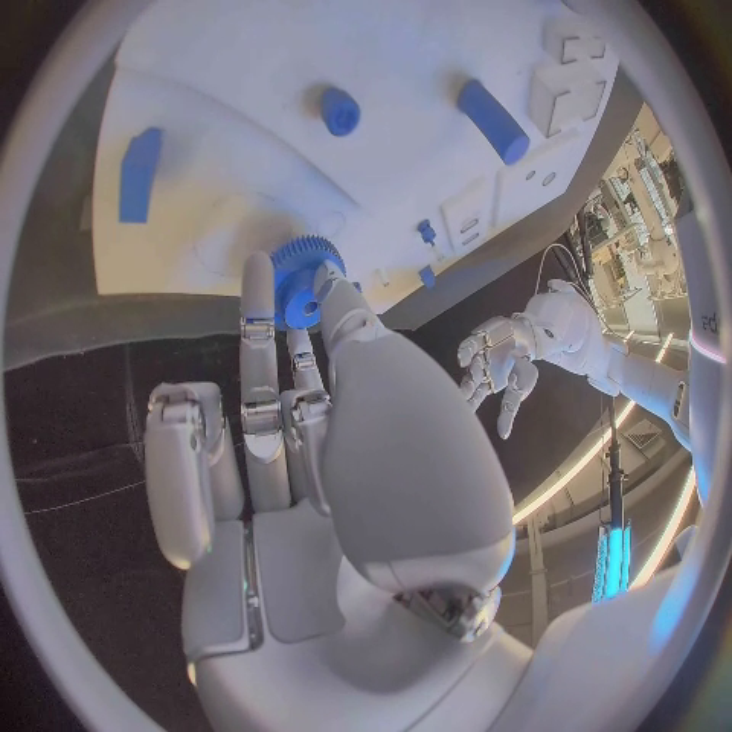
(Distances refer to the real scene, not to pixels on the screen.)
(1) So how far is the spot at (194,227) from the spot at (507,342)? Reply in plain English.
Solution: 13.3 inches or so.
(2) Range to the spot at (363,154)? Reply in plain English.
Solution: 3.3 inches or so.
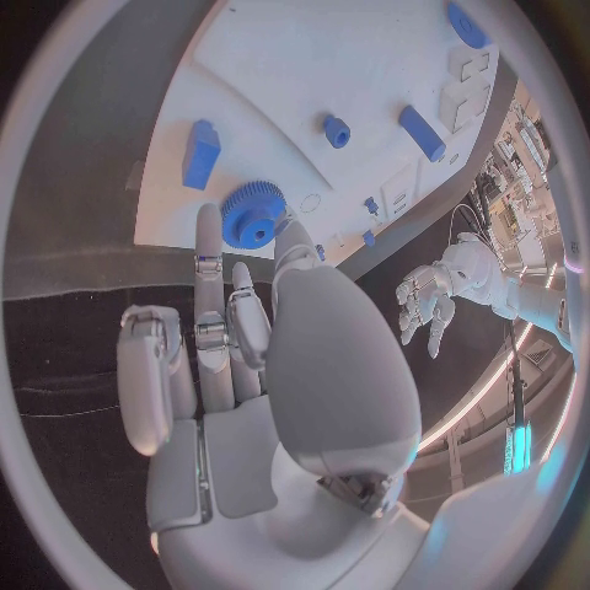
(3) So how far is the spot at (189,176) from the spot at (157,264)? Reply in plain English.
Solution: 4.3 inches or so.
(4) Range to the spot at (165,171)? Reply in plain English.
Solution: 2.8 inches or so.
